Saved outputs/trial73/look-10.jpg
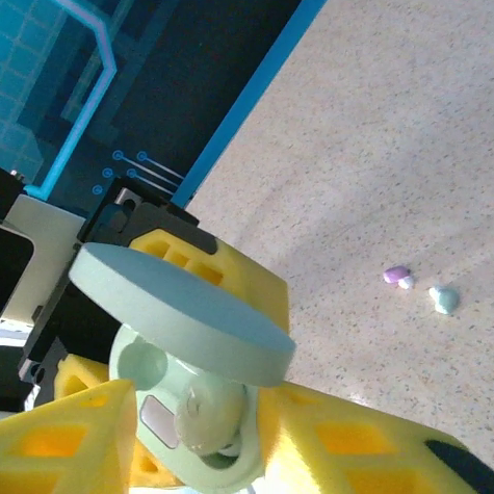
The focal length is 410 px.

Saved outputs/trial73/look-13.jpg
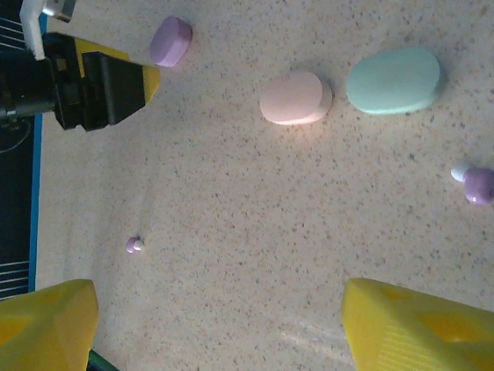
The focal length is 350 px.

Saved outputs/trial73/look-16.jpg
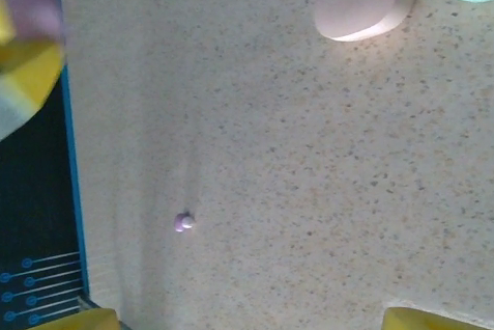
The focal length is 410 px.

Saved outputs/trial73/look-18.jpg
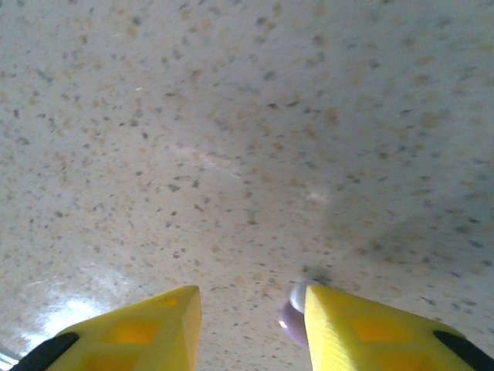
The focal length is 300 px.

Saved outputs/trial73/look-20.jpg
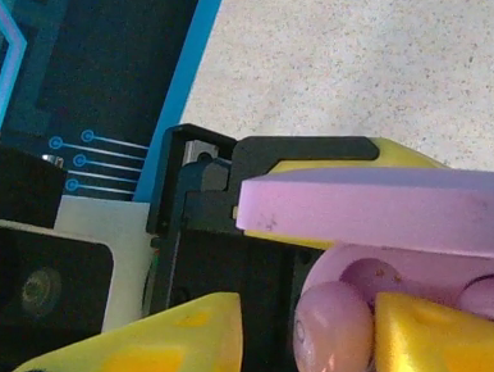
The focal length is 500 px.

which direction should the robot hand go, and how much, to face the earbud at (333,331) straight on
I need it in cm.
Right by 0.5 centimeters, then down by 0.1 centimeters

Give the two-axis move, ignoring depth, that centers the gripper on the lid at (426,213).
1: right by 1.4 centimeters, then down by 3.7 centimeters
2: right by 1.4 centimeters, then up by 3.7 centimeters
2

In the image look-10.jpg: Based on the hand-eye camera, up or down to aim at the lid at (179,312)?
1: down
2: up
2

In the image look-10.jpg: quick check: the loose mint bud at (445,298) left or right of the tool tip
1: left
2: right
2

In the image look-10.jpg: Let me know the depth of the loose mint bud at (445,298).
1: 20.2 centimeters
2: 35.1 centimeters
2

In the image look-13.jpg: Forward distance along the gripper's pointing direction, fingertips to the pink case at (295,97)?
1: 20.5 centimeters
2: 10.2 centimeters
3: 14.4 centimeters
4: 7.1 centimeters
1

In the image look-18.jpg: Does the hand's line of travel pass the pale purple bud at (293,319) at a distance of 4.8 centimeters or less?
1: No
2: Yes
2

